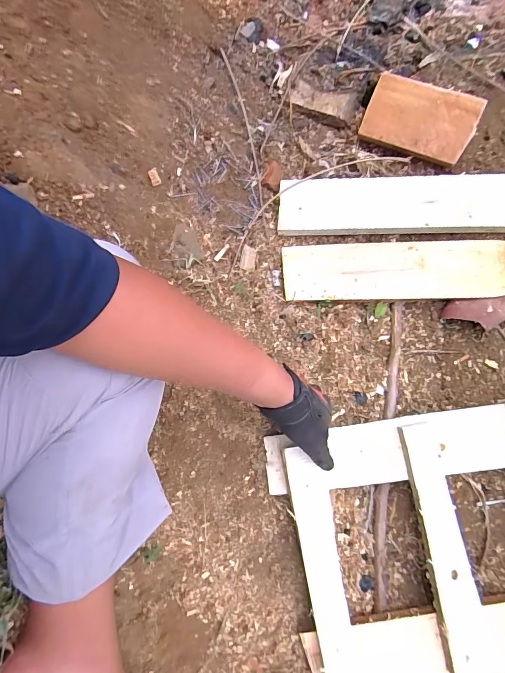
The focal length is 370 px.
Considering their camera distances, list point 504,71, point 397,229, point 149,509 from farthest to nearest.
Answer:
point 504,71, point 397,229, point 149,509

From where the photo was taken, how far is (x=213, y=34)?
0.668 meters

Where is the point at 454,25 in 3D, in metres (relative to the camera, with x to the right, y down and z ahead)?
(0.371, -0.574, 0.751)

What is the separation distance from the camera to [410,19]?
2.490ft

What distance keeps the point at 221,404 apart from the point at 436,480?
0.323 metres

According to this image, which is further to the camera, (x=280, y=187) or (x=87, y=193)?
(x=280, y=187)

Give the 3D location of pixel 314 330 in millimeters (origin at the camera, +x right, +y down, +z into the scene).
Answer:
(94, -7, 588)

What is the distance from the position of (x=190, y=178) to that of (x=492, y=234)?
0.488m

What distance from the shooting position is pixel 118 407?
361 millimetres

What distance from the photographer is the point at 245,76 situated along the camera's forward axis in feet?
2.229

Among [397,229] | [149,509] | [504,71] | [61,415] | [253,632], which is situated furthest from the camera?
[504,71]

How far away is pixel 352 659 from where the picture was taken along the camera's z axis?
18.79 inches

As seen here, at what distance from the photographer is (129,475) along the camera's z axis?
38.4cm

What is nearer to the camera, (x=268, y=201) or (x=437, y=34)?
(x=268, y=201)

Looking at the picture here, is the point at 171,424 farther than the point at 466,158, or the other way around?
the point at 466,158

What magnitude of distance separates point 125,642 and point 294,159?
77.3 cm

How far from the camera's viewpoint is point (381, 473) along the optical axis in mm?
534

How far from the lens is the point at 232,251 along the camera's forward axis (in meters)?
0.600

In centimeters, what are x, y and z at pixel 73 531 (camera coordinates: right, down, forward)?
(-18.4, 20.0, 34.7)

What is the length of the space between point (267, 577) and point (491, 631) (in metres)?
0.309

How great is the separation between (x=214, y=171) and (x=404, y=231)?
0.325m

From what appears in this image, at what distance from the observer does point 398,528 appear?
54.9 centimetres

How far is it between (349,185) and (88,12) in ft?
1.605
